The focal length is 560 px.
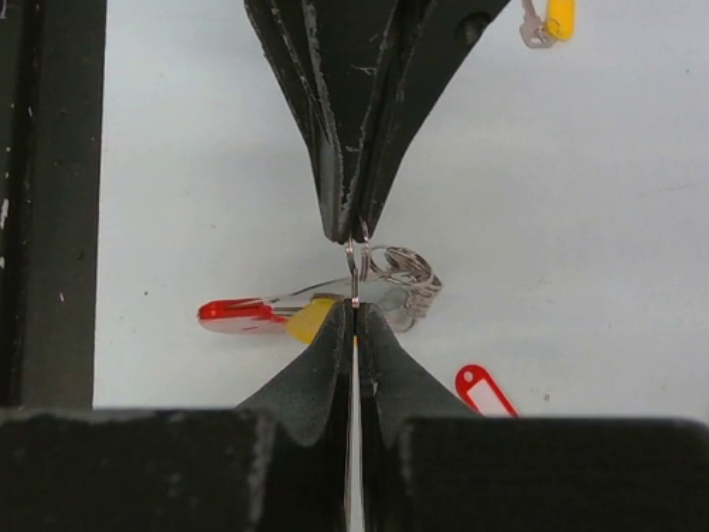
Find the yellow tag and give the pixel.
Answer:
[310, 320]

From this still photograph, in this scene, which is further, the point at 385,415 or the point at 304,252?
the point at 304,252

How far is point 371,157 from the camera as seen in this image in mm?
146

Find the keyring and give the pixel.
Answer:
(234, 314)

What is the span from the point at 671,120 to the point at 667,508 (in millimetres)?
454

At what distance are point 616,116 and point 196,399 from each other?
1.119ft

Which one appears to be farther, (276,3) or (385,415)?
(276,3)

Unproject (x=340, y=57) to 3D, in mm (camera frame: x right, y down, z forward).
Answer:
(-3, -44, 115)

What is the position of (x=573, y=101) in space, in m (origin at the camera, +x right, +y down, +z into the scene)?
(0.156, -0.117, 0.387)

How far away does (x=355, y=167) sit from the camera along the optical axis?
0.480 ft

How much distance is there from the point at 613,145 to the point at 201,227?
288 mm

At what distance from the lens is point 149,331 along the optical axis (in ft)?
0.92

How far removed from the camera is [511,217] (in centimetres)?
35.2

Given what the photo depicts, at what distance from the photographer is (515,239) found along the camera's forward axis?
0.35 m

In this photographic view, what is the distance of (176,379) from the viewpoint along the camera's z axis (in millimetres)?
279

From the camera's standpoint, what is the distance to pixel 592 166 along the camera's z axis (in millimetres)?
378

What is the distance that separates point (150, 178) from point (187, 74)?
67 millimetres

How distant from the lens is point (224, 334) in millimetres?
289
